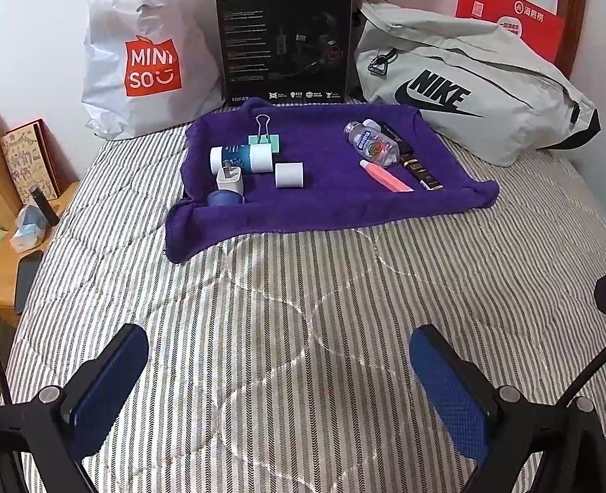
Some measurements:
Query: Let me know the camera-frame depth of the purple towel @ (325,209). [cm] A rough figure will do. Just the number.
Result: 31
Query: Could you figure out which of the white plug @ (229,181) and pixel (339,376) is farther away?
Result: white plug @ (229,181)
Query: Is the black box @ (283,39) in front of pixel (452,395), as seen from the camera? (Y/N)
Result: N
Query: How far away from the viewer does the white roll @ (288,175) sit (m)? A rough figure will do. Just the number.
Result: 0.35
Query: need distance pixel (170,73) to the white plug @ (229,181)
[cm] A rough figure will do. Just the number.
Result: 21
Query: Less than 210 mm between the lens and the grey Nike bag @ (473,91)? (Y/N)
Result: N
